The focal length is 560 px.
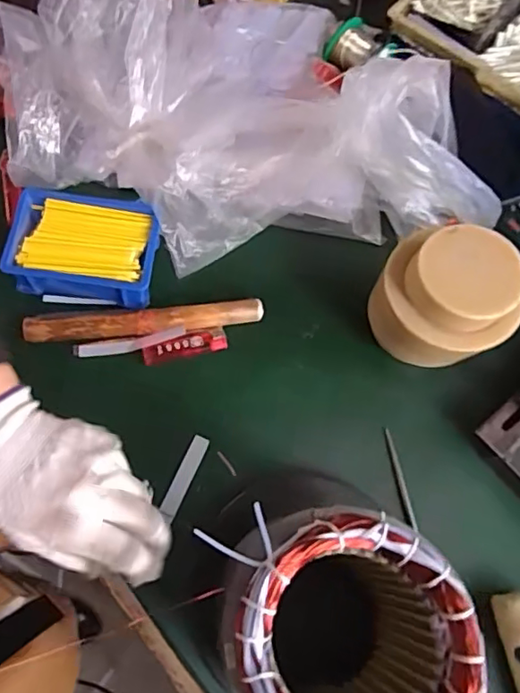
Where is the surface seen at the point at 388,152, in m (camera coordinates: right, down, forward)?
(0.112, -0.181, 0.547)

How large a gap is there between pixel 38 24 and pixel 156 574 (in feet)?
1.70

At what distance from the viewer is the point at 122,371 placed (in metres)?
0.55

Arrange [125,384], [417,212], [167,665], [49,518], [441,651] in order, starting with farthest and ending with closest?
[417,212] > [125,384] > [167,665] > [441,651] > [49,518]

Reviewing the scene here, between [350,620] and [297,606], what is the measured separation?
4.2cm

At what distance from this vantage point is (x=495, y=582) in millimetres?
539

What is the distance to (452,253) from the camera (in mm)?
493

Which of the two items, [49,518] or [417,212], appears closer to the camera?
[49,518]

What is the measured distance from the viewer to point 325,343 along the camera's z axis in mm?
599

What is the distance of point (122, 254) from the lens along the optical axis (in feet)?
1.75

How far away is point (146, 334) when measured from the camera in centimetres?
54.9

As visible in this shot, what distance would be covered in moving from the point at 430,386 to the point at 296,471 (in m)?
0.16

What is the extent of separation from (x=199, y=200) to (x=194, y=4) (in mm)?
218

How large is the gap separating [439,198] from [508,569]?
35.5 cm

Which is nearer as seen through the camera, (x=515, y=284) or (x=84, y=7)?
(x=515, y=284)

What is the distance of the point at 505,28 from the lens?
704 millimetres

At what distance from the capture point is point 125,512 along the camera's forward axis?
1.019 ft

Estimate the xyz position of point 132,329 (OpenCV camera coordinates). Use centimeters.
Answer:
(-13.2, -1.7, 54.5)

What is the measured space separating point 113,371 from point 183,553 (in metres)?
0.18

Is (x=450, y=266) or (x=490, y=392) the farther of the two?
(x=490, y=392)

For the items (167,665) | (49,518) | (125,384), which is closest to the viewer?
(49,518)

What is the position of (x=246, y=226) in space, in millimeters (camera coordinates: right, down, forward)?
(-20, -127, 598)

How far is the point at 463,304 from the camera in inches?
18.82
